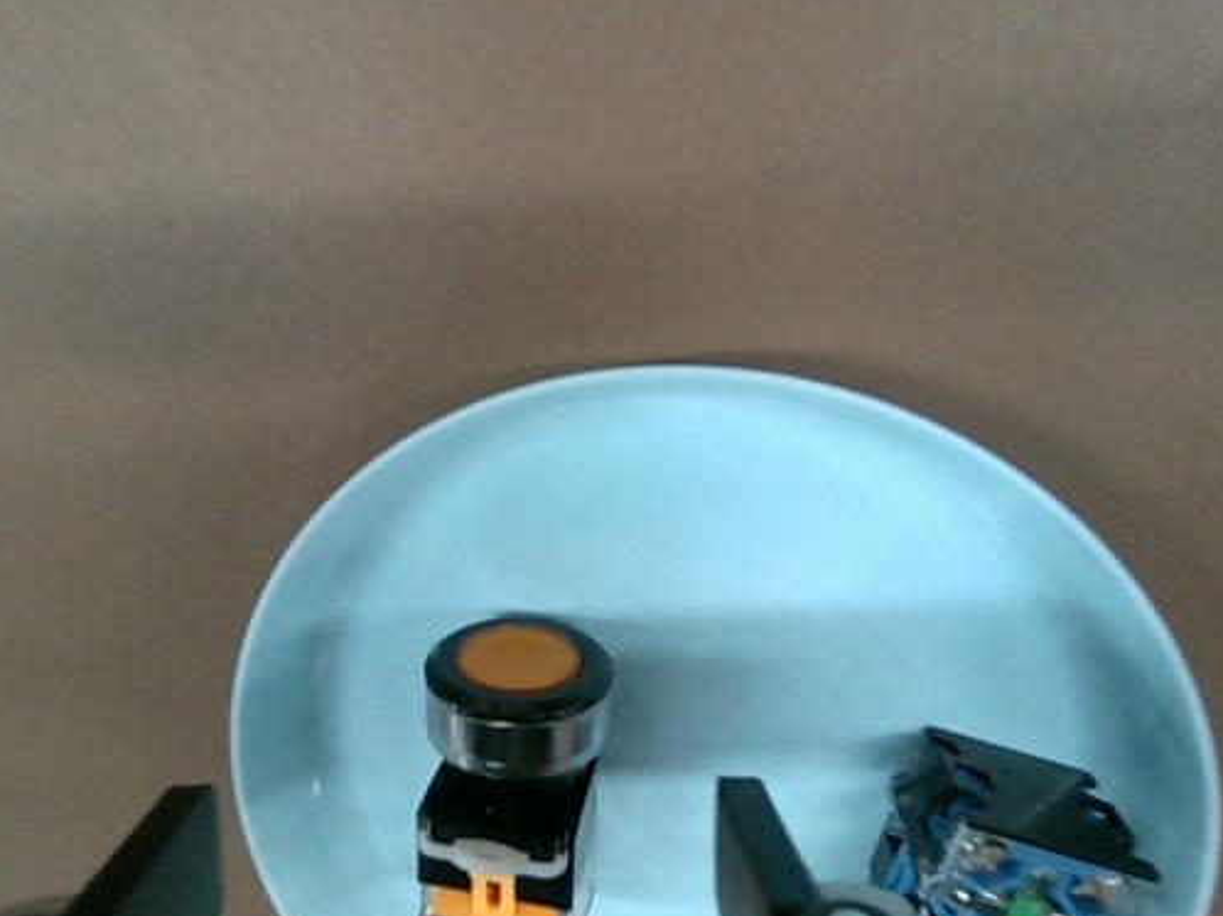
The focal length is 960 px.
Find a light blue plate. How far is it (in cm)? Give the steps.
Position in the image: (811, 578)
Opposite edges: (233, 729), (1181, 662)
Size in the image = sqrt((1181 - 233)^2 + (729 - 662)^2) = 950 px
Physical size ≈ 17.5 cm
Depth = focal length * physical size / size in the image = 960 * 17.5 / 950 = 17.7 cm
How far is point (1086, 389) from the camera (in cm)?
16.2
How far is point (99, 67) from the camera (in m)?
0.179
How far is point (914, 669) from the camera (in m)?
0.180
